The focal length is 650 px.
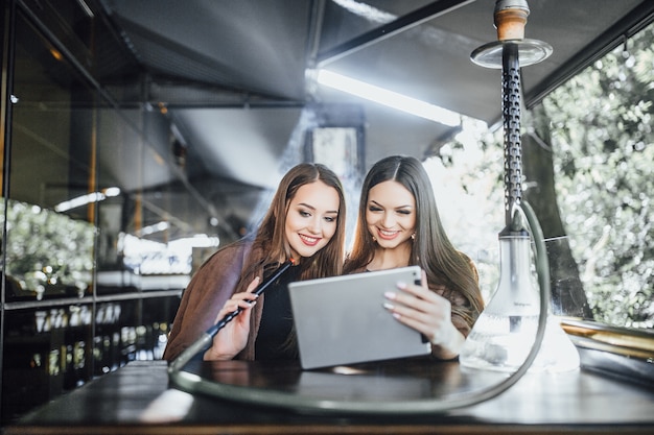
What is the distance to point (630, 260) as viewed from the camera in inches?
88.4

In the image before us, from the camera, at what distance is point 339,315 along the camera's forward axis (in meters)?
1.24

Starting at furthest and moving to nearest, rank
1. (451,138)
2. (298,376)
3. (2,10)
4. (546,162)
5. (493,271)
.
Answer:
(546,162), (2,10), (451,138), (493,271), (298,376)

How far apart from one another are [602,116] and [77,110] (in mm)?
2872

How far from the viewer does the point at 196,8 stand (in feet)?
9.48

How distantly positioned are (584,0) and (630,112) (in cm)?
125

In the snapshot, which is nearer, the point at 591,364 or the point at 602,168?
the point at 591,364

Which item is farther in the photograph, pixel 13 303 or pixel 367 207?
pixel 13 303

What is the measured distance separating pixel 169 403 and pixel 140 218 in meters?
3.77

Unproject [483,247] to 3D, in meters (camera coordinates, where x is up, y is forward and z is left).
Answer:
(-0.09, 1.86, -0.45)

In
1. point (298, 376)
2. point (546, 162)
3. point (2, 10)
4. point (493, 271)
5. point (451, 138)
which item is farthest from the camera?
point (546, 162)

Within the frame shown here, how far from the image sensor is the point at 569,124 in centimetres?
329

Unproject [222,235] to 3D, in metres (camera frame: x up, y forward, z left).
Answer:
(-0.08, 2.74, 0.44)

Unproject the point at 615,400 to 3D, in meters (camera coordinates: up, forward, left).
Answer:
(-0.28, 1.00, -0.45)

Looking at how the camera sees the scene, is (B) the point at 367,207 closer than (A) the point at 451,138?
Yes

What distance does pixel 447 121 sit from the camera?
7.39 feet

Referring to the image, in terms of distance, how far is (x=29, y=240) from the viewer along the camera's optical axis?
286 centimetres

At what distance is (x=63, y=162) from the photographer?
11.3 feet

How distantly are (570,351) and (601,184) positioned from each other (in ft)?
7.63

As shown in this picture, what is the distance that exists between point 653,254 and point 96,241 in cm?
300

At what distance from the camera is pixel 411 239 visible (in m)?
1.80

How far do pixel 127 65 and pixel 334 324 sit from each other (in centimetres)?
314

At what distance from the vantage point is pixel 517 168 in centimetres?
136
